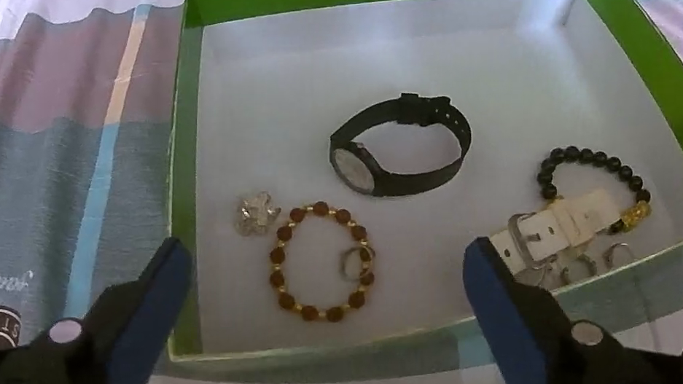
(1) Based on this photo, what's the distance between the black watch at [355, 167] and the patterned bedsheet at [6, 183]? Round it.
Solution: 9 inches
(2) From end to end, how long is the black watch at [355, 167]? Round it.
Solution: 3 inches
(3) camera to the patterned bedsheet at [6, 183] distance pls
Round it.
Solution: 10 inches
